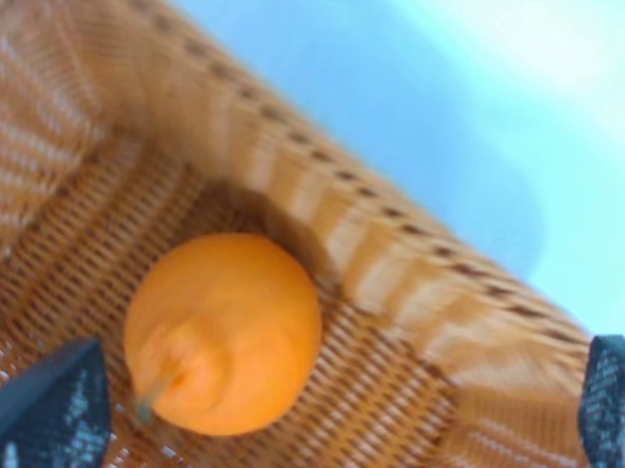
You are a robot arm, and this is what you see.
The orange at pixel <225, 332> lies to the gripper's left.
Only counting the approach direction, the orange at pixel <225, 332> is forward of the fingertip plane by ten centimetres.
